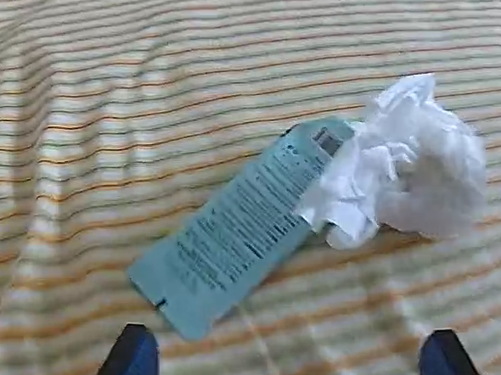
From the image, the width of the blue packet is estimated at 3.5 cm.
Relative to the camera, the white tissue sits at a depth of 17.7 cm.
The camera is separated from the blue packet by 17.9 cm.
